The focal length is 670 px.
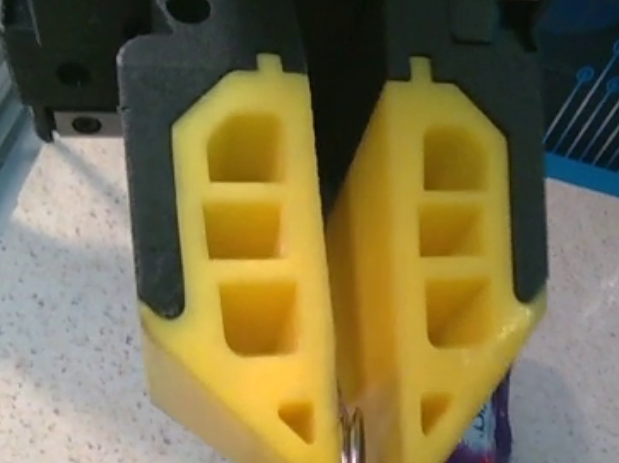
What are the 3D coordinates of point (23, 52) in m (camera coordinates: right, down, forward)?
(-0.048, -0.030, 0.118)

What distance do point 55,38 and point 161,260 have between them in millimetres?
48

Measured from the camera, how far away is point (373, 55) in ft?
0.360

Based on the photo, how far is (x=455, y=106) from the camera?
0.342 feet

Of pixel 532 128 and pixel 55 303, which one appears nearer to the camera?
pixel 532 128

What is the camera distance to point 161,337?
3.45 inches

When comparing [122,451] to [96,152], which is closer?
[122,451]

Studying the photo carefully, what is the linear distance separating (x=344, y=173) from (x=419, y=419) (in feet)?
0.160

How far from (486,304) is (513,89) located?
0.035 meters

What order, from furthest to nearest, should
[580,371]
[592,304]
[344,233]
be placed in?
1. [592,304]
2. [580,371]
3. [344,233]

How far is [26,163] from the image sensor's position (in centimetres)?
47.4

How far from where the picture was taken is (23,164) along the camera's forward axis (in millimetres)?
473

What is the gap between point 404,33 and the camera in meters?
0.105

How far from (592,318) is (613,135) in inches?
12.01

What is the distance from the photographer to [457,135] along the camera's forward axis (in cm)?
10.4

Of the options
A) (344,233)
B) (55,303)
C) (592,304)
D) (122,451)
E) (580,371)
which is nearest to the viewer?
(344,233)

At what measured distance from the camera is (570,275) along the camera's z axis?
1.877 ft

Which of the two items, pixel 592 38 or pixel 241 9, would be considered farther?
pixel 592 38

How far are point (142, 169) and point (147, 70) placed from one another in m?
0.014

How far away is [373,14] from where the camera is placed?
0.111m

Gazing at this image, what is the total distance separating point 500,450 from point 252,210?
340mm

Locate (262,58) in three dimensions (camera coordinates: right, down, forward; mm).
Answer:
(-7, -25, 101)

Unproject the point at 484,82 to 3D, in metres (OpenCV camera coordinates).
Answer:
(0.028, -0.023, 0.106)
